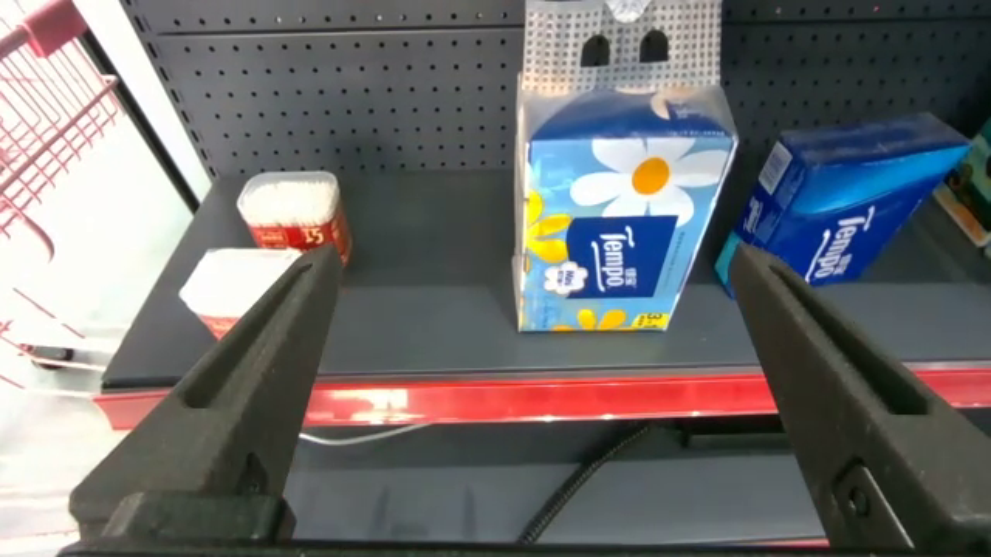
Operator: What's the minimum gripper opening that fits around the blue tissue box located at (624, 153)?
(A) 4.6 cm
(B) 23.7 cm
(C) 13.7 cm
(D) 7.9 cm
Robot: (C) 13.7 cm
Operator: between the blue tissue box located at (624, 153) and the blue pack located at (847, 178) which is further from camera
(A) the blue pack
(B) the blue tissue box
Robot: (A) the blue pack
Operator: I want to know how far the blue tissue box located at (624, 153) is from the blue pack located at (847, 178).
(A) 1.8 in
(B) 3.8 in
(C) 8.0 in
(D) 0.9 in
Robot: (C) 8.0 in
